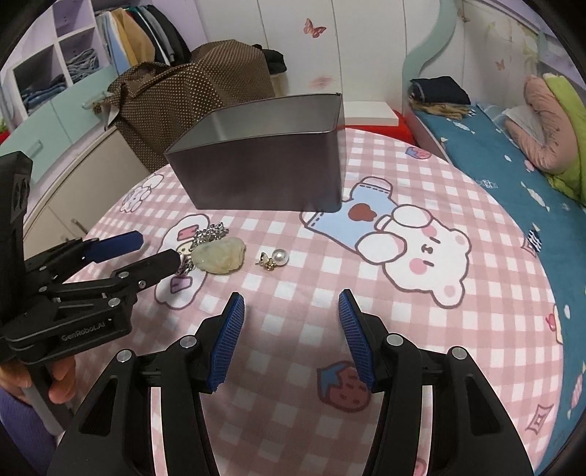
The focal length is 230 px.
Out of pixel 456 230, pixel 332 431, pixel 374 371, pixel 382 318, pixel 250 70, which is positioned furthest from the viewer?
pixel 250 70

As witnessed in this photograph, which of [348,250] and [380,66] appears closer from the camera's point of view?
[348,250]

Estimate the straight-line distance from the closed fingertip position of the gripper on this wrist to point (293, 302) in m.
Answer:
0.008

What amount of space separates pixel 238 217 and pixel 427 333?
0.557 feet

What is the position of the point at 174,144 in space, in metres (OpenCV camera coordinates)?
(-0.104, -0.090, 0.174)

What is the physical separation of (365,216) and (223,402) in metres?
0.162

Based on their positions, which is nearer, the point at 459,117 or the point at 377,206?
the point at 377,206

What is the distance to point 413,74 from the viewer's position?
0.896 meters

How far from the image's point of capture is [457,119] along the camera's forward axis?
80.7 centimetres

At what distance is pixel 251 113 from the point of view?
21.0 cm

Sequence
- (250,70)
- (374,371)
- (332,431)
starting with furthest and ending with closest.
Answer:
(250,70) → (332,431) → (374,371)

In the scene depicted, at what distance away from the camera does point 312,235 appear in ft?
0.547

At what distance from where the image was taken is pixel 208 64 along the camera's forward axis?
52.5 cm

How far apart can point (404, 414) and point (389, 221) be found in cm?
14.1

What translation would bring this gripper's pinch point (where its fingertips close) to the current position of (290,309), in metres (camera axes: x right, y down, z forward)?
(0.000, 0.004, 0.005)

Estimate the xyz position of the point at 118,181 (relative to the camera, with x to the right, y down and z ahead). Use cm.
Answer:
(-68.7, -24.9, 69.7)

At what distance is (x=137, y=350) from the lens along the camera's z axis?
13.0cm

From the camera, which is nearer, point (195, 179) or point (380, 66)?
point (195, 179)

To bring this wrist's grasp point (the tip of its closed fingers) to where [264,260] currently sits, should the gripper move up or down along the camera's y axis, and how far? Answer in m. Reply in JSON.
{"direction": "up", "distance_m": 0.025}

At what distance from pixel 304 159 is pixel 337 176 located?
0.087 ft

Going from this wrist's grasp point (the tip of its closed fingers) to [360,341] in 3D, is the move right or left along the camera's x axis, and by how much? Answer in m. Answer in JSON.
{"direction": "right", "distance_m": 0.028}

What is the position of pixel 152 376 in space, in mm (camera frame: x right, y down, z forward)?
(-50, 48, 61)

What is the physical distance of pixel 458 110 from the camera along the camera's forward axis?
78.6 centimetres

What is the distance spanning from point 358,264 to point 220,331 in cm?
9.7

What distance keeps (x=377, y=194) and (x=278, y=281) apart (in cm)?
11.0

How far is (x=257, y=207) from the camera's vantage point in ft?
0.632

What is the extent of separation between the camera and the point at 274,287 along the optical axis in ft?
0.478
